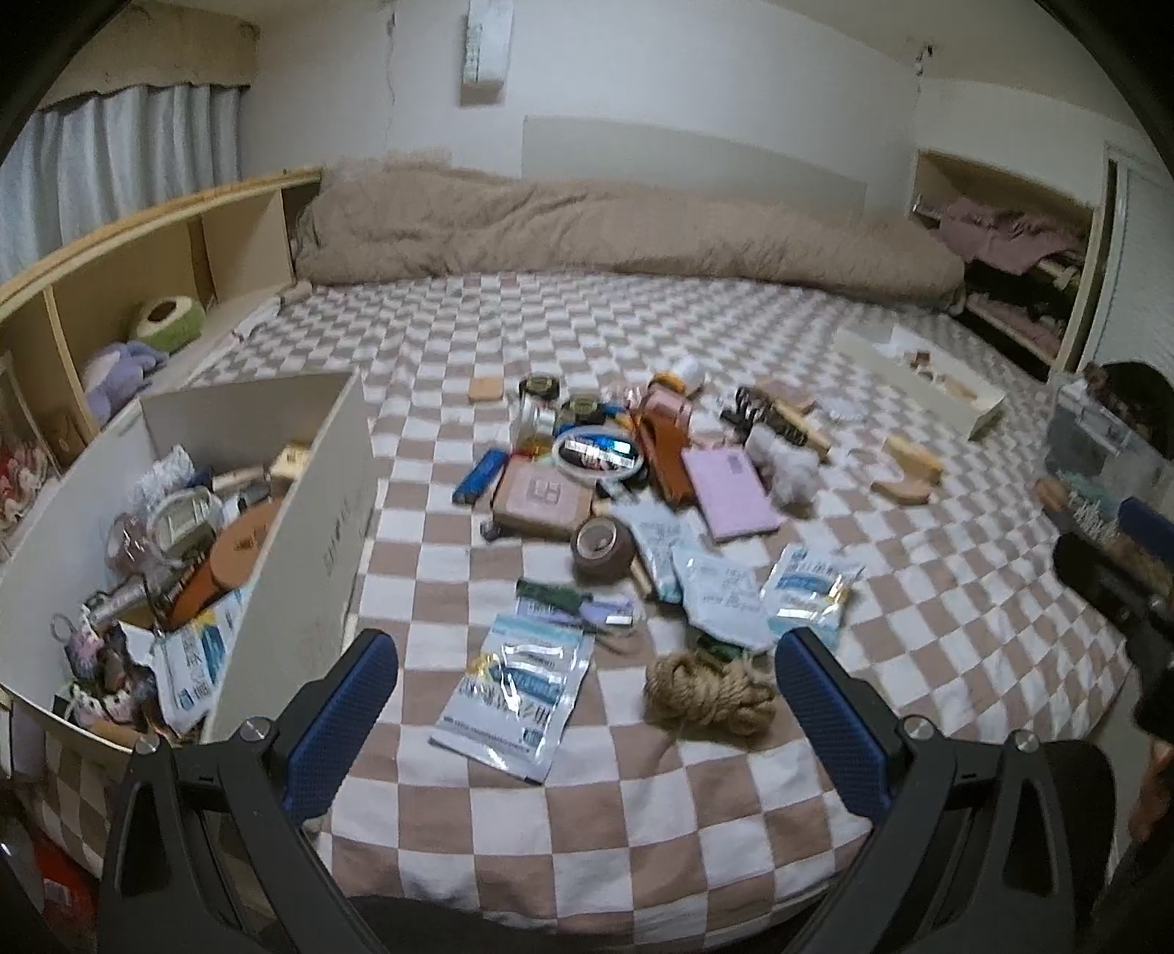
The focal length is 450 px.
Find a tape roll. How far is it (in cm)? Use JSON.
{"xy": [601, 544], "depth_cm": 31.7}
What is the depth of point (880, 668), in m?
0.252
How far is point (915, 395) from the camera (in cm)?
58.2
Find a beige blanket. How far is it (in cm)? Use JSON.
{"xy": [413, 220], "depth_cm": 81.8}
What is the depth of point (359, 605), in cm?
28.5
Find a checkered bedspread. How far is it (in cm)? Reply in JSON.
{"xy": [682, 839], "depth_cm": 18.2}
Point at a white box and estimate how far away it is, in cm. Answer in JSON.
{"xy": [230, 425], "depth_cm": 31.4}
